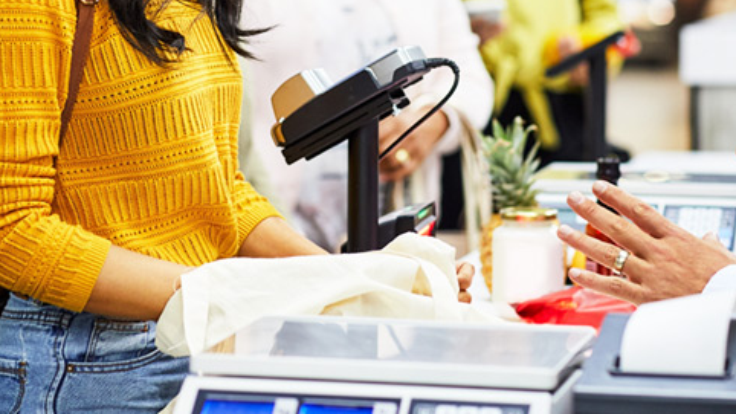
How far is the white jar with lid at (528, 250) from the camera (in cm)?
222.7
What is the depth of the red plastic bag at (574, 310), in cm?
199.8
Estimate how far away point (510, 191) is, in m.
2.404
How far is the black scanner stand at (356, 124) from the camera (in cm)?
172.9
